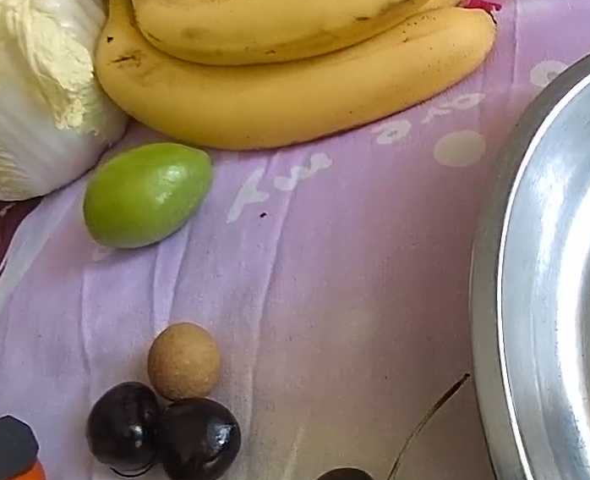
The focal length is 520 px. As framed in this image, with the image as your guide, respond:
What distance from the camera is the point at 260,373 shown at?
163 mm

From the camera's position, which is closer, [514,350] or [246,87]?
[514,350]

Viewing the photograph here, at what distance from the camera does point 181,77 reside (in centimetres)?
20.6

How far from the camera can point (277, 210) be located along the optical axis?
197 mm

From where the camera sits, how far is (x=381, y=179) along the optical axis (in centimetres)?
18.7

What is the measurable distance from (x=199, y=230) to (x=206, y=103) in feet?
0.171

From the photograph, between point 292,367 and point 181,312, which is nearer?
point 292,367

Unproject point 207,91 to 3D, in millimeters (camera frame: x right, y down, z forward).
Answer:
(-36, -61, 205)

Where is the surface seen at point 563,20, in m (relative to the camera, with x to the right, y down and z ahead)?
(0.121, -0.113, 0.210)

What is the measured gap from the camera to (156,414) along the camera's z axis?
15.5 centimetres

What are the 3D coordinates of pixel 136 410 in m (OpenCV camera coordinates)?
(-0.052, 0.052, 0.155)

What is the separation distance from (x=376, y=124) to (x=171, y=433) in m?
0.141

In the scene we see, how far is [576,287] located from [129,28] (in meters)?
0.201

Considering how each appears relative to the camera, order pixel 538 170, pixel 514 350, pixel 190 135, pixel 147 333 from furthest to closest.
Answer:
1. pixel 190 135
2. pixel 147 333
3. pixel 538 170
4. pixel 514 350

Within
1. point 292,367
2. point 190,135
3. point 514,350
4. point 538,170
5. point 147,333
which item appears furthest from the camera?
point 190,135

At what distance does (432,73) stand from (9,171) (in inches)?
7.50

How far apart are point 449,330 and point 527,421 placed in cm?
4.6

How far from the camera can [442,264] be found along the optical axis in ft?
0.524

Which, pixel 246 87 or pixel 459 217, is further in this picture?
pixel 246 87

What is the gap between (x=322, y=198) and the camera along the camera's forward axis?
0.632ft

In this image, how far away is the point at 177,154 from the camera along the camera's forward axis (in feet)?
0.655

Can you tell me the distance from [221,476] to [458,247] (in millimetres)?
105

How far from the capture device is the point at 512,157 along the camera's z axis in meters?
0.136
